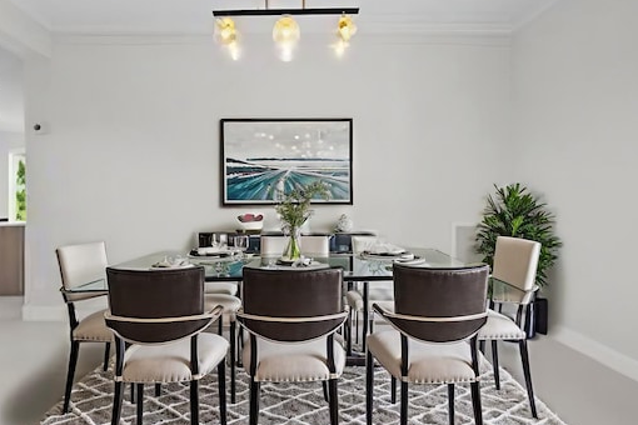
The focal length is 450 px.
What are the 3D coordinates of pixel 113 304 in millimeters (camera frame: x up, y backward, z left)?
(-400, -1929, 897)

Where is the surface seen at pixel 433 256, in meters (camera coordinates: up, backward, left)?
(-0.31, -3.28, -0.81)

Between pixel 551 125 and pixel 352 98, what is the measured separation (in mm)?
1822

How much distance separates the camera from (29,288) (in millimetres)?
4486

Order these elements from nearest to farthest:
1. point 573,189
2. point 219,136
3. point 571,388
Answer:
point 571,388 < point 573,189 < point 219,136

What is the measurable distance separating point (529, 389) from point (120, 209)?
3851 millimetres

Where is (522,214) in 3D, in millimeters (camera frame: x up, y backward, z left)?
(-16, -4187, -1813)

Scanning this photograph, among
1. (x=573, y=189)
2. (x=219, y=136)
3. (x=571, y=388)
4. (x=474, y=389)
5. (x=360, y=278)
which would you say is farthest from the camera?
(x=219, y=136)

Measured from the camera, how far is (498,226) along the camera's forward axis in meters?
4.29

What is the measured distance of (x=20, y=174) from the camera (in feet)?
29.1

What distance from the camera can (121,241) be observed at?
14.8 ft

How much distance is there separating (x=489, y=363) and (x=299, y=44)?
3.37 meters

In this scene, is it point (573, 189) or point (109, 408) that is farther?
point (573, 189)

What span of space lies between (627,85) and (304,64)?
107 inches

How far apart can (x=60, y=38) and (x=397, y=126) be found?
3.52m

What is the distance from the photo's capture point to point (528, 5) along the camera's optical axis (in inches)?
165

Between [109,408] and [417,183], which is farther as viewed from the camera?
[417,183]

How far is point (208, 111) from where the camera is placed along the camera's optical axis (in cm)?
454

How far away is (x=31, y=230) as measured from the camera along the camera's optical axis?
4.47m

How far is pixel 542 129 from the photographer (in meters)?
4.23

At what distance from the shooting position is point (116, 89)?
14.7 feet

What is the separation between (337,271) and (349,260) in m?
1.10

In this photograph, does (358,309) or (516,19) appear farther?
(516,19)
